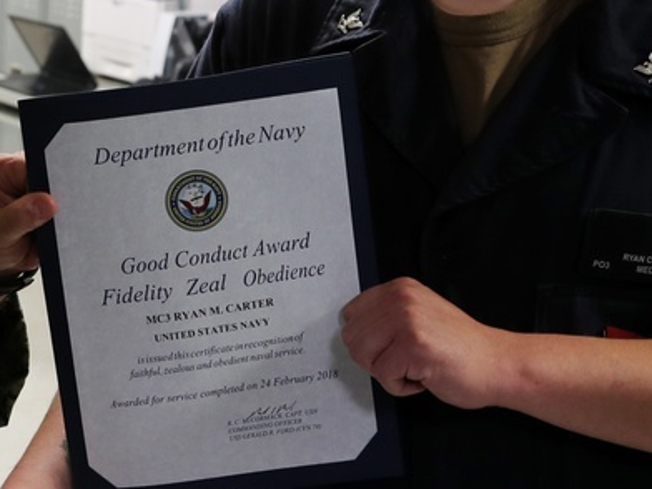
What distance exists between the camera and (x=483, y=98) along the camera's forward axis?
1711 millimetres

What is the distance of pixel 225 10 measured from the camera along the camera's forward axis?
188 cm

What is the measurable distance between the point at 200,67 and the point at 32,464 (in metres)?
0.52

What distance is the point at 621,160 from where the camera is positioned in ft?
5.37

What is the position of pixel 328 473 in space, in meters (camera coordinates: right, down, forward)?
(0.00, 0.24, 1.64)

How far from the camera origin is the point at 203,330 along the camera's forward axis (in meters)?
1.63

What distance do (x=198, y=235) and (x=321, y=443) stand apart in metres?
0.25

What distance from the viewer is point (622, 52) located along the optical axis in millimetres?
1635

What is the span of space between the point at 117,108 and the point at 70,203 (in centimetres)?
12

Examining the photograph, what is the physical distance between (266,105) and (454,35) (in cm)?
27

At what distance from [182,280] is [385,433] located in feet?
0.86

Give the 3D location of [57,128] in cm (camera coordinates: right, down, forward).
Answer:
(-28, -12, 158)

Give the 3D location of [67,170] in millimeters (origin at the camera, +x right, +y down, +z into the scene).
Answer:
(-269, -76, 1596)

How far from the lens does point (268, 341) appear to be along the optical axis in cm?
163

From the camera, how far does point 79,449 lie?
1659 millimetres

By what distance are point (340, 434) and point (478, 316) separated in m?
0.19

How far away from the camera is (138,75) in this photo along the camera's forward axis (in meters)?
6.03

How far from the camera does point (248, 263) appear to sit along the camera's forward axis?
1.61 m
